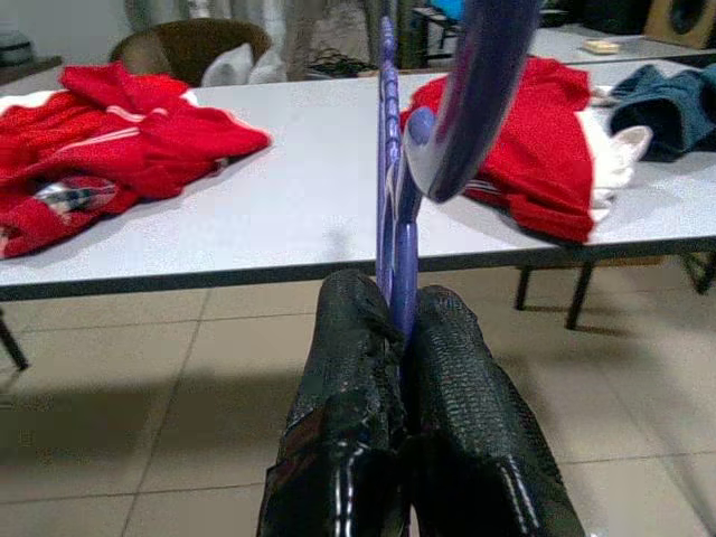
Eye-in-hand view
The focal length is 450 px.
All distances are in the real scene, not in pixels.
the spot at (65,192) distance from the spot at (329,350): 0.408 m
front-most of the spot at (509,406), the spot at (206,184): the spot at (509,406)
viewer distance to the spot at (65,192): 0.387 m
the spot at (509,406)–the spot at (46,284) distance: 0.378 m
the spot at (412,509) distance to camera: 0.063 m
nearer of the spot at (46,284) and the spot at (329,350): the spot at (329,350)
